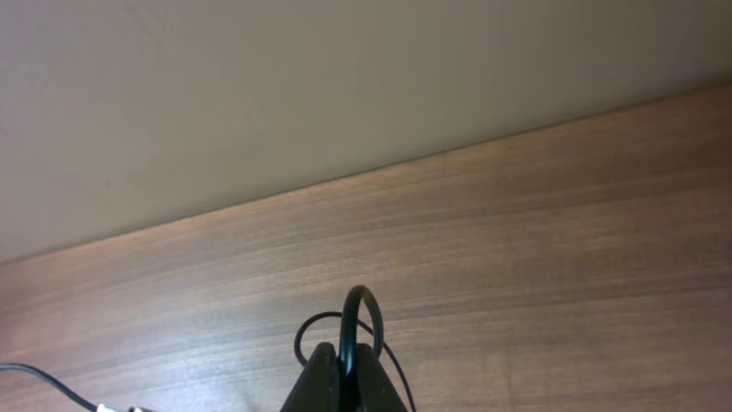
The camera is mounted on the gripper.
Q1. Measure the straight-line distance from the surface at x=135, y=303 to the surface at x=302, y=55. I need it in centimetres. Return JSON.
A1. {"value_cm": 46.9}

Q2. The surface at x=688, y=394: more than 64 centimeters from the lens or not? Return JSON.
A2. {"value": false}

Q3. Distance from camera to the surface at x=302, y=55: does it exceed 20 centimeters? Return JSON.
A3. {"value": true}

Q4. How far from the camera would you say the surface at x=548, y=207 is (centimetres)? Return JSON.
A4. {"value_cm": 52.7}

